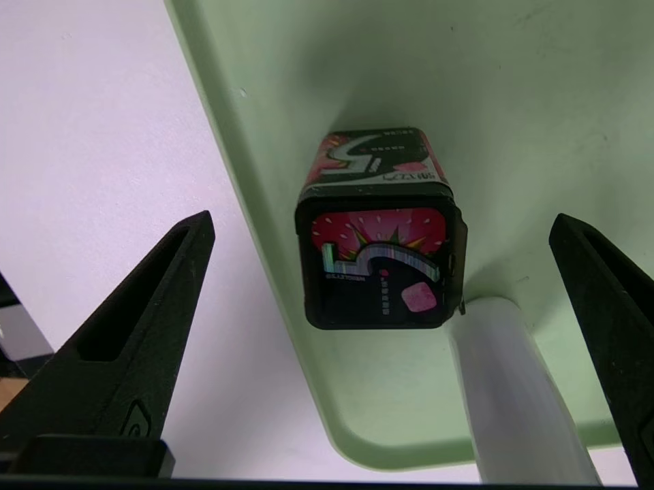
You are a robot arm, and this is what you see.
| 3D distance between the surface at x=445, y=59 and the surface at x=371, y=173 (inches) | 2.9 |
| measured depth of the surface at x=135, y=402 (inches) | 3.0 |
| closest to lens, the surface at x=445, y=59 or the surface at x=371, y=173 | surface at x=371, y=173 |
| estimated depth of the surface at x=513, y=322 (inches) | 7.4 |
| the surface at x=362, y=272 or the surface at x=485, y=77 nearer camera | surface at x=362, y=272 |
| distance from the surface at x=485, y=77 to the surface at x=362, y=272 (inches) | 4.0 |
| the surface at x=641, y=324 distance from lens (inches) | 3.1 |
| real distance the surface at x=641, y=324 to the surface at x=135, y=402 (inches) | 3.6 |
